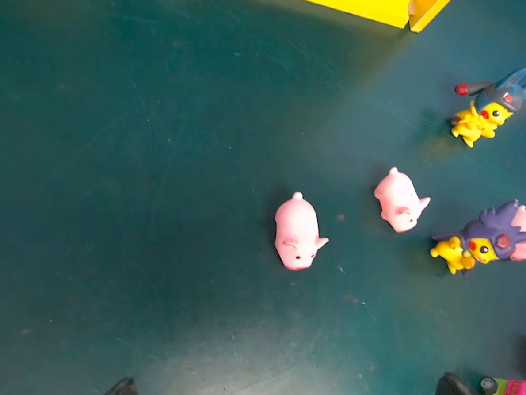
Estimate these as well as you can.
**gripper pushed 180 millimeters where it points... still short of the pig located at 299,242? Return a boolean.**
false

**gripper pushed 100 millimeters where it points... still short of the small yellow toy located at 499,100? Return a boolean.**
true

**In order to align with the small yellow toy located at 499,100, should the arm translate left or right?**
I'm going with right.

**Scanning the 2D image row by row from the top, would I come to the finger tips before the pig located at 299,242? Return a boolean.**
False.

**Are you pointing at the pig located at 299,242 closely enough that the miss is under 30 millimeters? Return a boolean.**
true

